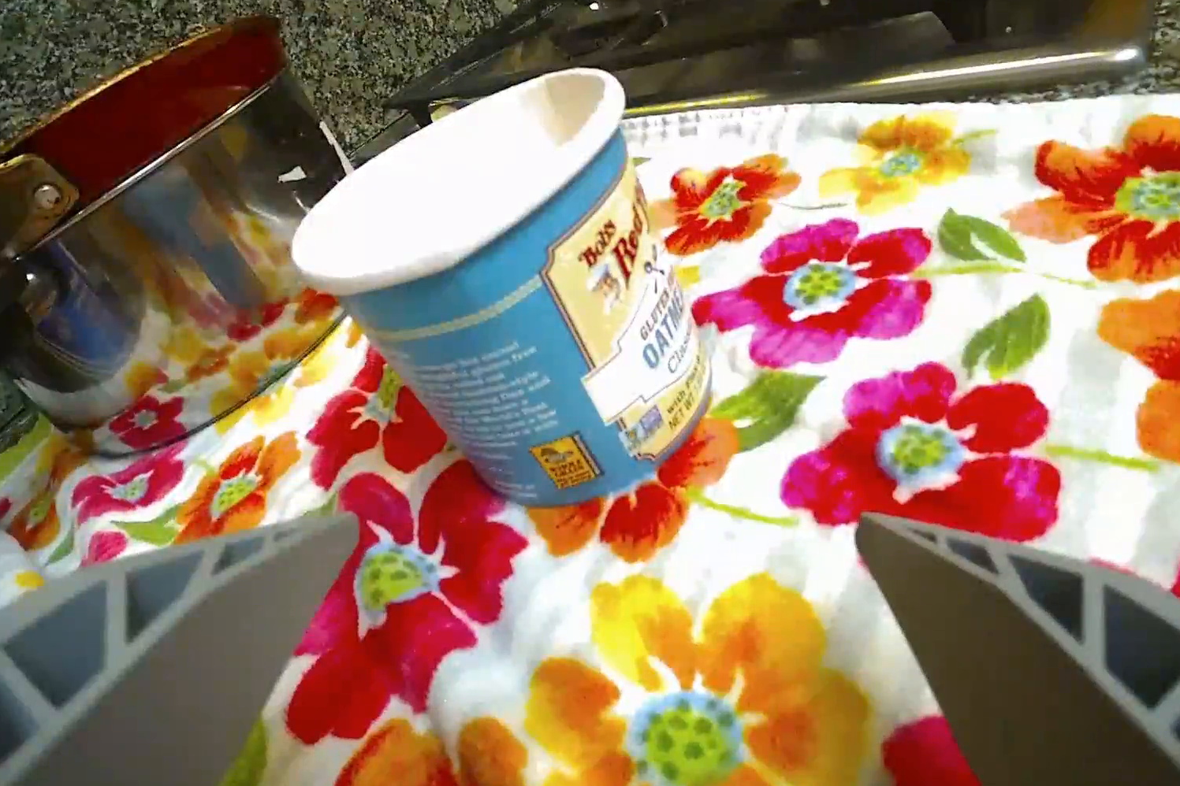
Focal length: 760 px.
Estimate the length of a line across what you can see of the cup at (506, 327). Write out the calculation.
Physical size ≈ 11.2 cm
Endpoints: (440, 119), (562, 503)
Size in pixels = sqrt((562 - 440)^2 + (503 - 119)^2) = 403 px
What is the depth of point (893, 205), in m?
0.237
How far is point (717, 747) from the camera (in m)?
0.126
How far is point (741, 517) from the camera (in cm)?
16.6
